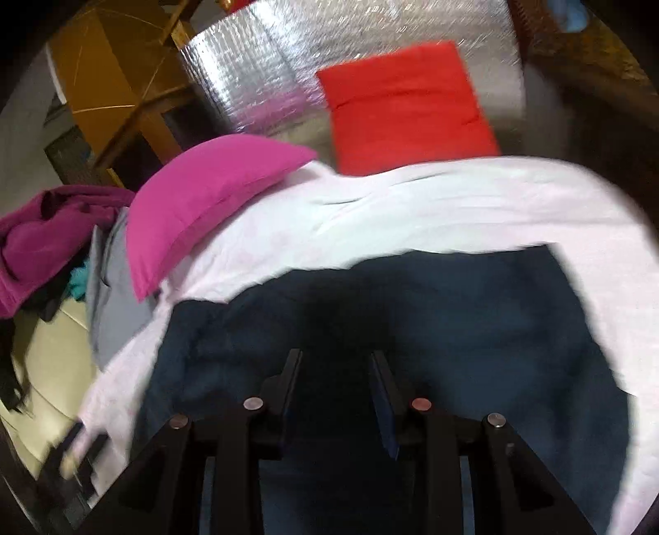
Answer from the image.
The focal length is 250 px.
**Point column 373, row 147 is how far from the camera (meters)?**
Roughly 0.505 m.

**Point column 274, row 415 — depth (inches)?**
Maybe 2.8 in.

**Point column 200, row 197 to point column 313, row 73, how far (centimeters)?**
About 56.6 cm apart.

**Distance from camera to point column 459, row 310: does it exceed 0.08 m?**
Yes

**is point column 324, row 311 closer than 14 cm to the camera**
No

